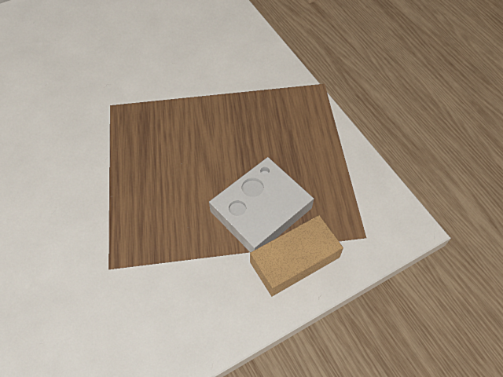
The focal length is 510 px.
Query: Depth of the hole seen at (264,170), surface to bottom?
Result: 1 centimeter
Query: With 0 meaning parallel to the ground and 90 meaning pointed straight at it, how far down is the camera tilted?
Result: 59 deg
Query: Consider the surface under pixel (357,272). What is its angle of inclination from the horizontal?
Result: 0 deg
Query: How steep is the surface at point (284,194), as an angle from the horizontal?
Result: 0 deg
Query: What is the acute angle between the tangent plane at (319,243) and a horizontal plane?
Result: 0 deg
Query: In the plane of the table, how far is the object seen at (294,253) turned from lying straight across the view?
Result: 31 deg
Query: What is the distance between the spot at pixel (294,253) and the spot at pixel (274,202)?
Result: 8 centimeters
